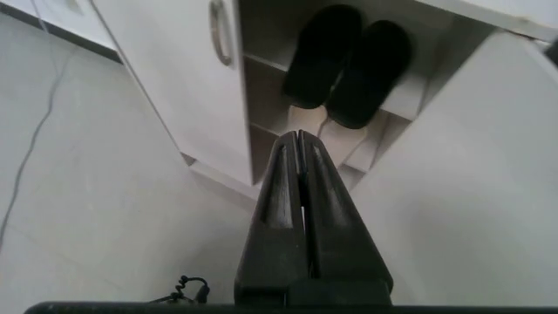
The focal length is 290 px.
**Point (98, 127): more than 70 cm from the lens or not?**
Yes.

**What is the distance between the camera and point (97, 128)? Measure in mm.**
1135 mm.

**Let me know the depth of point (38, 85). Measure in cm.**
122.0 cm.

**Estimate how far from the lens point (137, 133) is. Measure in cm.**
112.7 cm.

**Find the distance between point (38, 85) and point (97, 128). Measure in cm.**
37.7 cm.

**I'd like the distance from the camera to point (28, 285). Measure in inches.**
36.8 in.

